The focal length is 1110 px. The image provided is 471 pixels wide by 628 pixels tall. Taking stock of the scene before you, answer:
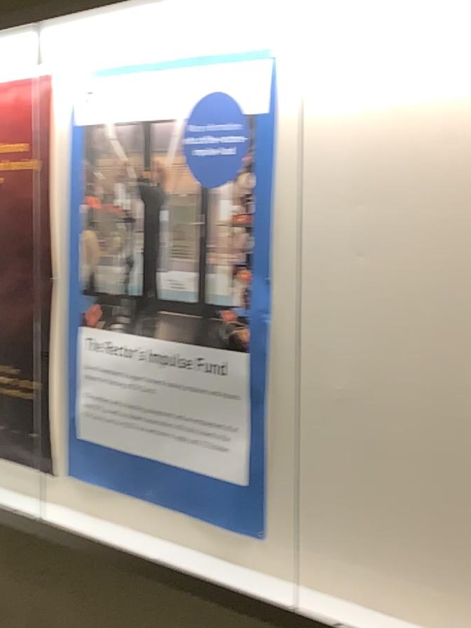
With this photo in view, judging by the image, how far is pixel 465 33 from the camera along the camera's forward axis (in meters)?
2.18

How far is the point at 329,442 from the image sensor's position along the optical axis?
2.50 meters

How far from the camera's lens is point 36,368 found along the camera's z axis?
3362mm

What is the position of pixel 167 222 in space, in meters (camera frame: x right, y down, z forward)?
(-0.18, -0.24, 2.85)

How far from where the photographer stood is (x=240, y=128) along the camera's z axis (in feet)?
8.68

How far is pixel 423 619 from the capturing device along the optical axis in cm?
233

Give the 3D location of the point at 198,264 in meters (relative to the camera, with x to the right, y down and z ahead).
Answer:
(-0.09, -0.12, 2.77)

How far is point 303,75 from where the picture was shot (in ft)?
8.19

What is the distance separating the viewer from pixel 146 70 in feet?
9.44

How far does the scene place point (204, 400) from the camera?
9.14 feet

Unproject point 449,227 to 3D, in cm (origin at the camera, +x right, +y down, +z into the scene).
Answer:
(43, -17, 223)

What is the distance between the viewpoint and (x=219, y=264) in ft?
8.91
